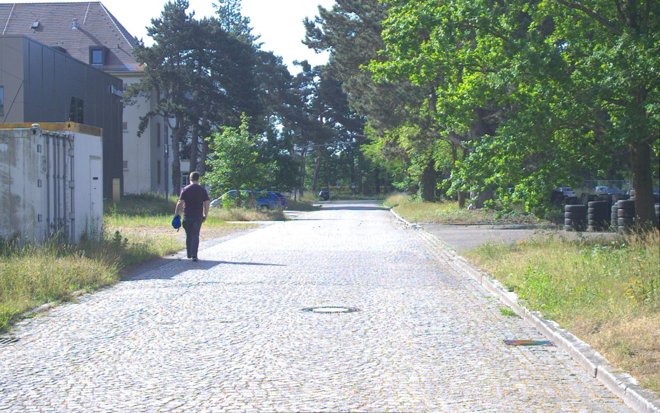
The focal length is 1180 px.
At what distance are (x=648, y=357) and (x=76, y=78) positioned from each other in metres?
69.4

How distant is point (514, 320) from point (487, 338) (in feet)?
6.14

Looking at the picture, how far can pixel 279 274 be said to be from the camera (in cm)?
2022

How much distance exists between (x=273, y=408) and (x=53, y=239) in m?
14.2

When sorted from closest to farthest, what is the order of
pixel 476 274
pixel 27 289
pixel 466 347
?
1. pixel 466 347
2. pixel 27 289
3. pixel 476 274

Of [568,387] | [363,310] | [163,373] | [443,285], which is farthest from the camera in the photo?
[443,285]

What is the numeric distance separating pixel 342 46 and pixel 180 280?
33.3m

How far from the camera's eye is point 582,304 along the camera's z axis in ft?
43.6

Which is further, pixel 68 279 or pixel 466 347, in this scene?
pixel 68 279

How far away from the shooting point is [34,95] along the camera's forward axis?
6668cm

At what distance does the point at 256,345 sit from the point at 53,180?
11257mm

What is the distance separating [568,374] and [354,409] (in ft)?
8.24

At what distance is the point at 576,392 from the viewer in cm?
908

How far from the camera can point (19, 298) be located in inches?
562

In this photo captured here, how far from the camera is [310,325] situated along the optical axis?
13.2 metres

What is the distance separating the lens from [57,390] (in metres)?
9.06

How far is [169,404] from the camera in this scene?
8398 mm

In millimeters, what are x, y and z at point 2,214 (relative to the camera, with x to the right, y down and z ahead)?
(-6008, 221, 21747)

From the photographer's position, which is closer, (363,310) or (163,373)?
(163,373)

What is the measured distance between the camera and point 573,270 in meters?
15.9

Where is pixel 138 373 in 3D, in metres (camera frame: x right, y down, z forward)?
(-1.58, 1.42, 9.86)

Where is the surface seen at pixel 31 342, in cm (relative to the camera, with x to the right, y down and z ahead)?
(-307, 144, 1220)

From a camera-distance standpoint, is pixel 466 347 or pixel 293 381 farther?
pixel 466 347
